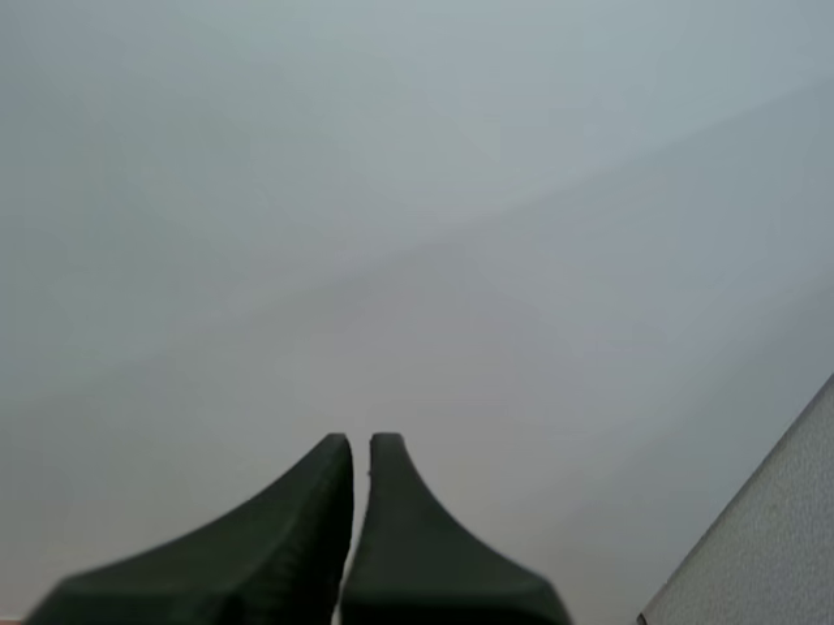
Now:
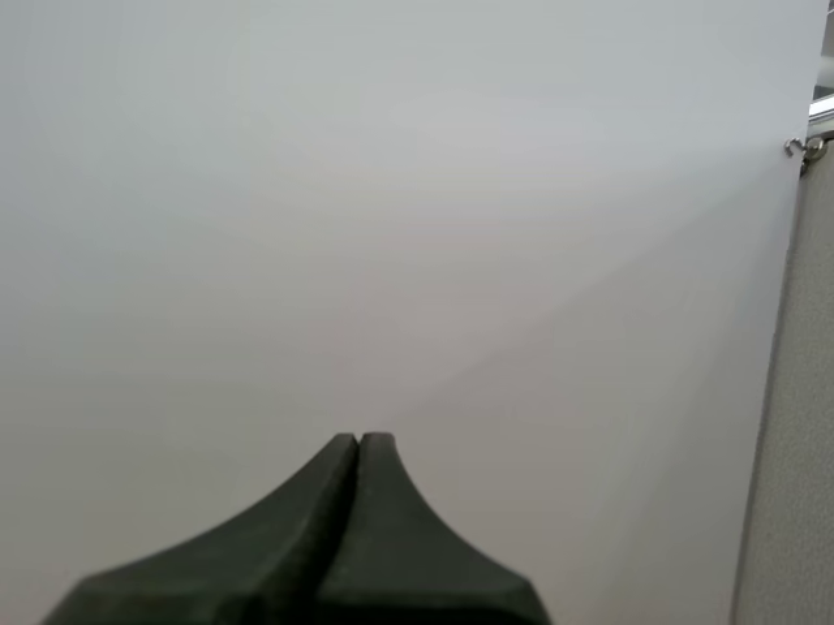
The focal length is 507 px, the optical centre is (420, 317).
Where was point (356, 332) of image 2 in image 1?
[262, 150]
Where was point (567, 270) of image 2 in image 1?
[664, 104]
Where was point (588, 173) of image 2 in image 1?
out of view
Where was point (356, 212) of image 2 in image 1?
out of view
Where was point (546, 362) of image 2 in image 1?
[578, 256]
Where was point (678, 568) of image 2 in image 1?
[650, 519]
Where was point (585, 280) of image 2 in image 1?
[687, 130]
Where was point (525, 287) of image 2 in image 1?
[584, 121]
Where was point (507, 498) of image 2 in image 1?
[467, 429]
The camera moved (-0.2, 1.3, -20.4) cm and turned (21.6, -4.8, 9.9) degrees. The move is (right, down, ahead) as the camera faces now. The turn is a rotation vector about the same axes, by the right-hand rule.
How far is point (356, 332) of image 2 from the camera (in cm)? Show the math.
Same point in image 1: (262, 150)
Lens distortion: small
With the camera's turn undone = (262, 150) rotated by (-21.6, 4.8, -9.9) degrees = (304, 371)
Parallax in x = 304 − 356 = -52 px
Pixels from centre = 304 − 420 = -116 px
Depth = (focal length × move right − pixels from centre × move ahead) / parallax = (507 × (-0.2) − (-116) × (-20.4)) / (-52) = (-101.4 − 2366.4) / (-52) = -2467.8 / (-52) = 47.5 cm
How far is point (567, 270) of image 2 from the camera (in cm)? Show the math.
Same point in image 1: (664, 104)
Lens distortion: small
With the camera's turn undone = (664, 104) rotated by (-21.6, 4.8, -9.9) degrees = (670, 262)
Parallax in x = 670 − 567 = 103 px
Pixels from centre = 670 − 420 = 250 px
Depth = (focal length × move right − pixels from centre × move ahead) / parallax = (507 × (-0.2) − 250 × (-20.4)) / 103 = (-101.4 − (-5100)) / 103 = 4998.6 / 103 = 48.5 cm
